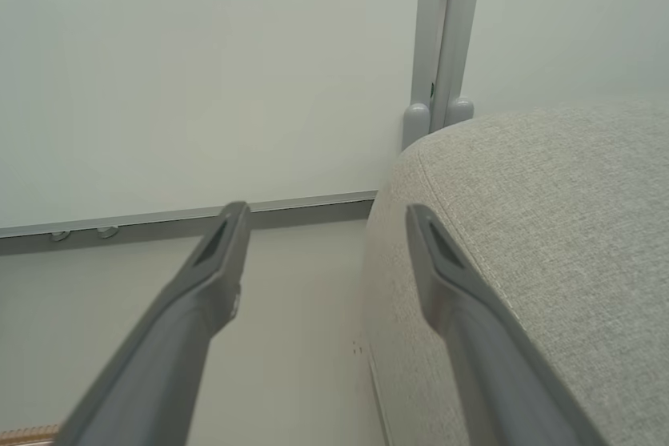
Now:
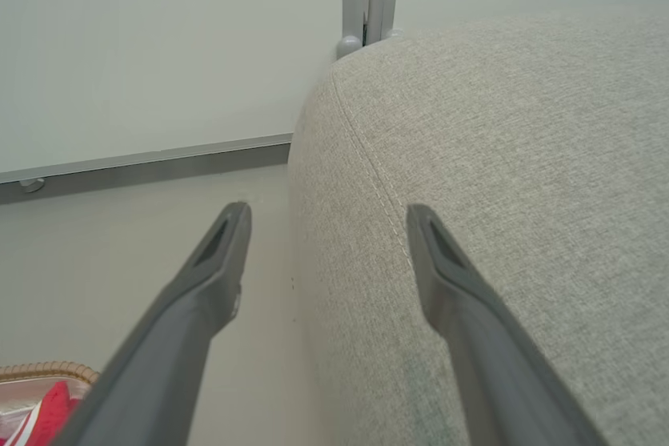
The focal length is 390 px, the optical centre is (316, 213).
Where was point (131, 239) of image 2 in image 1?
hidden
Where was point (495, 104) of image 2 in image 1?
[602, 205]
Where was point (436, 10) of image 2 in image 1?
[504, 79]
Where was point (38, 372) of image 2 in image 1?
hidden
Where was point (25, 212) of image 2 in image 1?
[99, 257]
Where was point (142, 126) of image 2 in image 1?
[215, 183]
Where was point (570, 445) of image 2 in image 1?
on the gripper
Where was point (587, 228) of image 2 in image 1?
out of view
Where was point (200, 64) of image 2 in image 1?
[274, 128]
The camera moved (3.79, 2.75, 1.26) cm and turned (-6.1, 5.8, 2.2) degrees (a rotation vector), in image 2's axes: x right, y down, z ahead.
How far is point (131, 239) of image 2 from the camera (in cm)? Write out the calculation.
In image 1: hidden, so can't triangulate
Depth: about 64.1 cm
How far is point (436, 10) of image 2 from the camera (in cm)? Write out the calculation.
In image 1: (504, 79)
Lens distortion: small
Without the rotation = (504, 79) rotated by (6.1, -5.8, -2.2) degrees = (458, 31)
Parallax in x = 458 - 436 = 22 px
Pixels from centre = 458 - 316 = 142 px
Depth = (focal length * move right - pixels from centre * move ahead) / parallax = (390 * 3.79 - 142 * 1.26) / 22 = (1478.1 - 178.92) / 22 = 1299.18 / 22 = 59.1 cm
